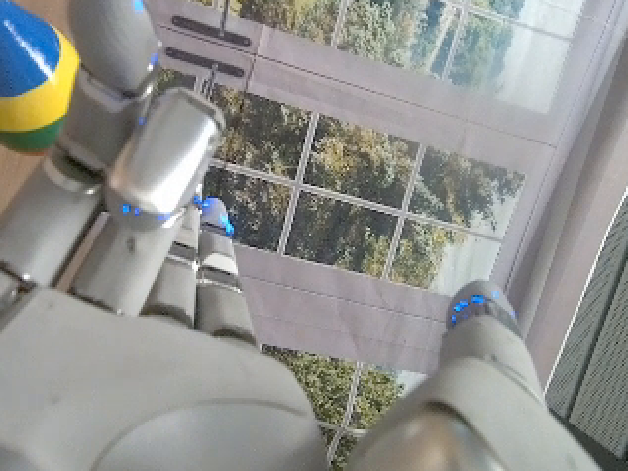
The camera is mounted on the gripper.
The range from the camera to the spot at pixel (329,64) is 72.7 cm.
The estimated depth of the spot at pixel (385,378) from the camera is 88.6 cm.
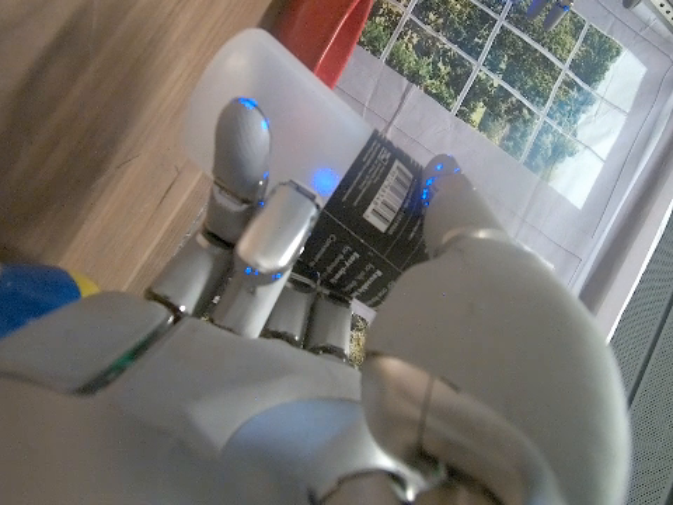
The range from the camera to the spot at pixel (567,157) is 78.9 cm.
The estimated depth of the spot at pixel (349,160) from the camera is 11.6 cm.
